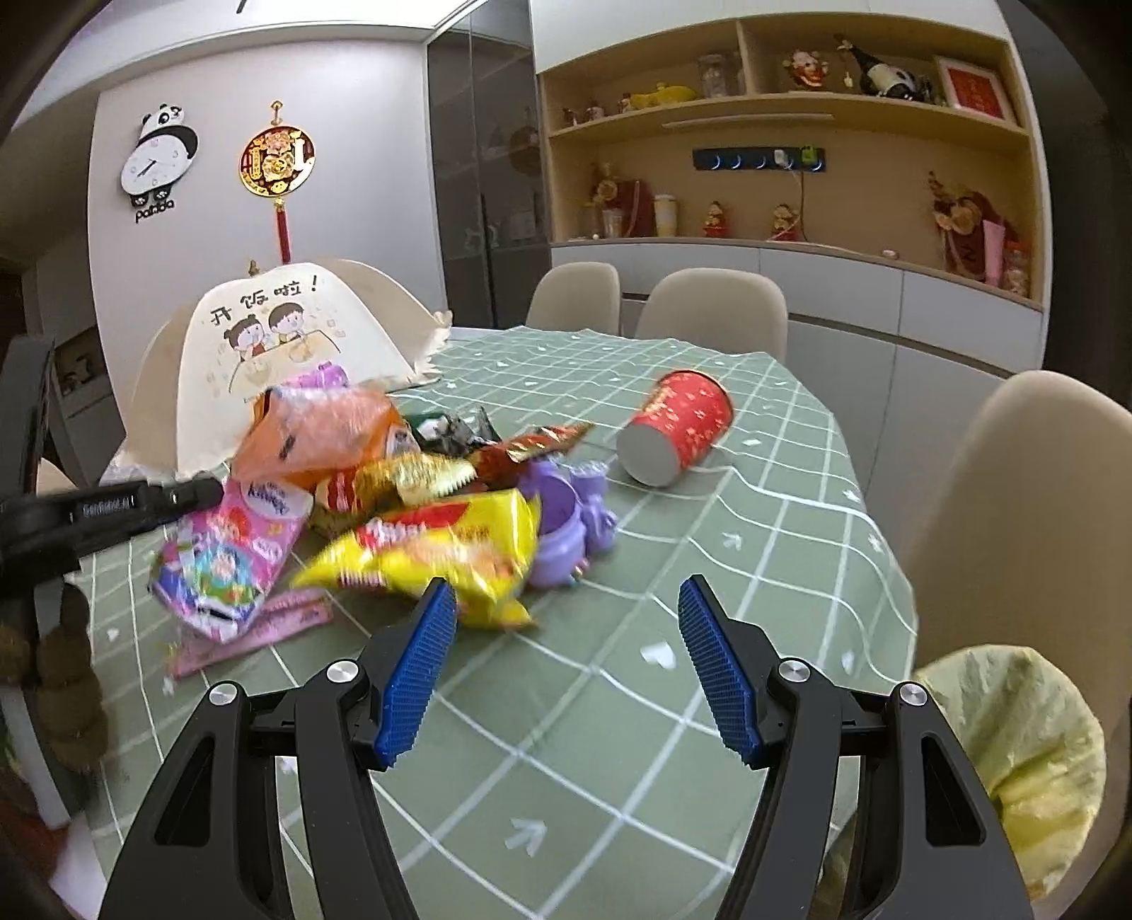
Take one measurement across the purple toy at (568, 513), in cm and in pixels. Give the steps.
Physical span: about 6.3 cm
Edge pixels: (564, 466), (575, 580)
Span in pixels = sqrt((575 - 564)^2 + (580 - 466)^2) = 115 px
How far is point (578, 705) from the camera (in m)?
0.16
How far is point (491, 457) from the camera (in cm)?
25.7
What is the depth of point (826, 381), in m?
1.02
